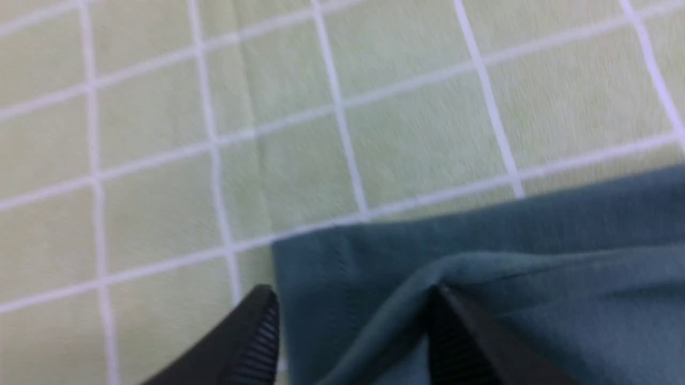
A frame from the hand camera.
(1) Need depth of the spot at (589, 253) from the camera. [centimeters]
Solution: Roughly 13.5cm.
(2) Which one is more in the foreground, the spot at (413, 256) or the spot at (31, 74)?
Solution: The spot at (413, 256) is closer to the camera.
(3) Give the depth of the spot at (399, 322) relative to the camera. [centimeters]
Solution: Looks like 13.5cm.
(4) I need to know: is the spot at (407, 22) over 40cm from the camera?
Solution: nope
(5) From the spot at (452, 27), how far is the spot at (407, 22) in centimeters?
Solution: Looks like 1.6cm.
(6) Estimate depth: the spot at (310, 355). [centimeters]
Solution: Around 14.6cm.
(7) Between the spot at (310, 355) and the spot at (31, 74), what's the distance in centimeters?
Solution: Straight line: 16.7cm.
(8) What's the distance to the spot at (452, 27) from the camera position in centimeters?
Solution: About 16.4cm from the camera.
